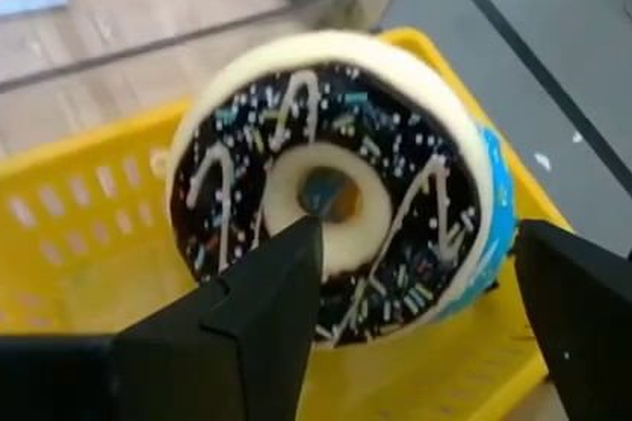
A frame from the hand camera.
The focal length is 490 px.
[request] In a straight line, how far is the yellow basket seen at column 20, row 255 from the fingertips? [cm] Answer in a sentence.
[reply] The gap from the gripper tips to the yellow basket seen at column 20, row 255 is around 10.4 centimeters.
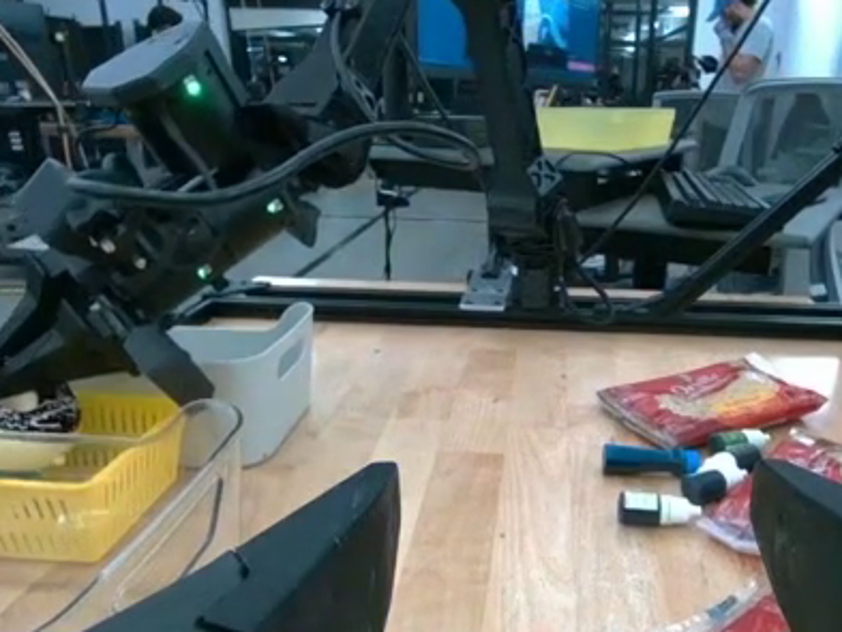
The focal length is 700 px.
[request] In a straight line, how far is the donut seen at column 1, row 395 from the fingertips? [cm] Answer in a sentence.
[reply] The gap from the gripper tips to the donut seen at column 1, row 395 is around 41.0 centimeters.
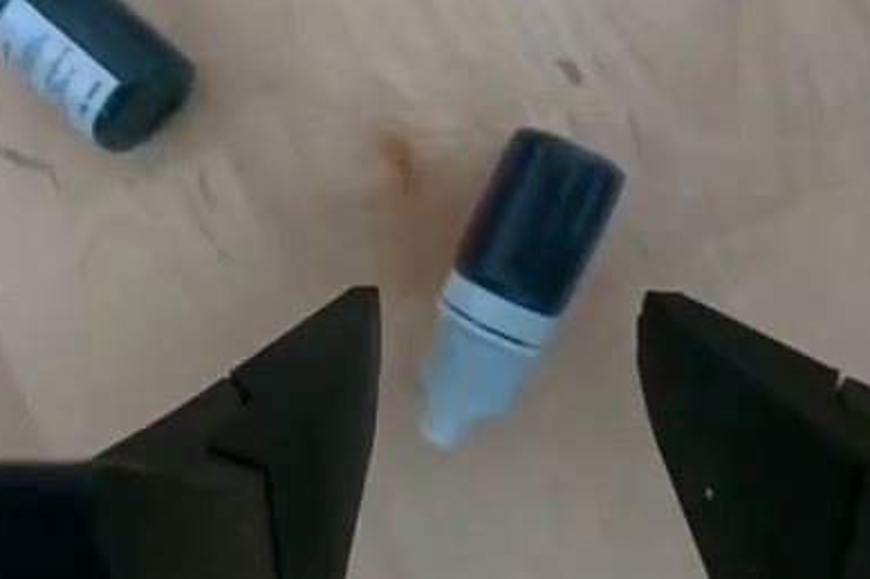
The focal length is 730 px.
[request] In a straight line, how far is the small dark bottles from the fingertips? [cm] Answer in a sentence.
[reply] The gap from the gripper tips to the small dark bottles is around 0.8 centimeters.
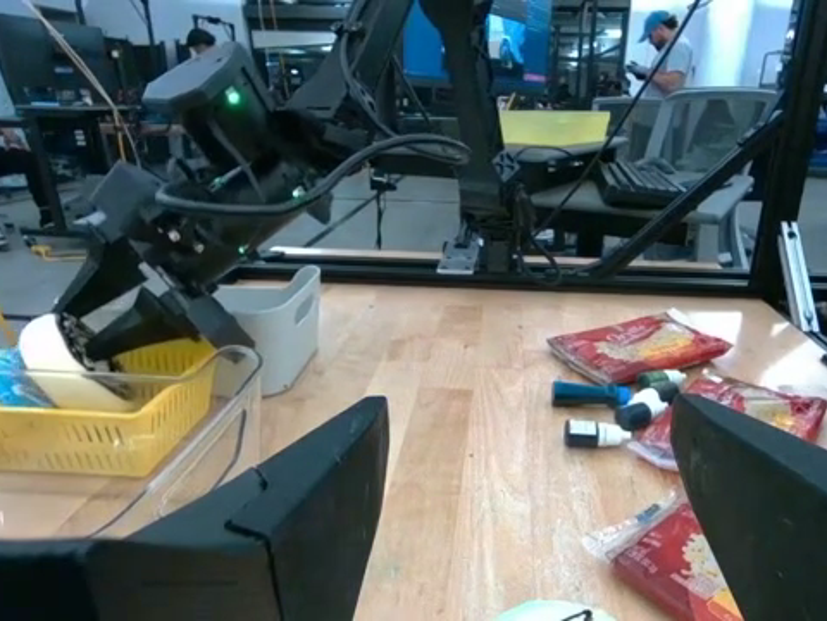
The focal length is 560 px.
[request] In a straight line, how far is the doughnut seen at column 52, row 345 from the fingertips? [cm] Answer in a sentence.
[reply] The gap from the gripper tips to the doughnut seen at column 52, row 345 is around 39.0 centimeters.
